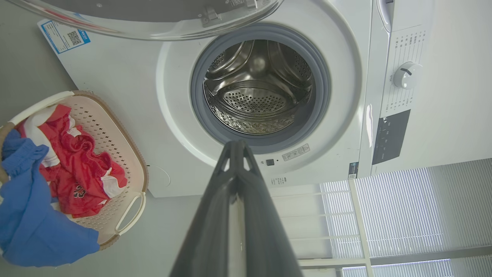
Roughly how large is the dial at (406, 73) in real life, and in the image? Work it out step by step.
Physical span: about 5.7 cm
Edges: (402, 88), (411, 62)
Span in the image = sqrt((411 - 402)^2 + (88 - 62)^2) = 28 px
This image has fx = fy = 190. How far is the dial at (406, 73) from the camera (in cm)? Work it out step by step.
Depth = focal length * physical span / span in the image = 190 * 5.7 / 28 = 38.7 cm
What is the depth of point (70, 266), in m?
0.426
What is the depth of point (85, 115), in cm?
43.0
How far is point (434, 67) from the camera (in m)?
0.404
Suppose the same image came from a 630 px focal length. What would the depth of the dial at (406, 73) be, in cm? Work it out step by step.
Depth = focal length * physical span / span in the image = 630 * 5.7 / 28 = 128.2 cm
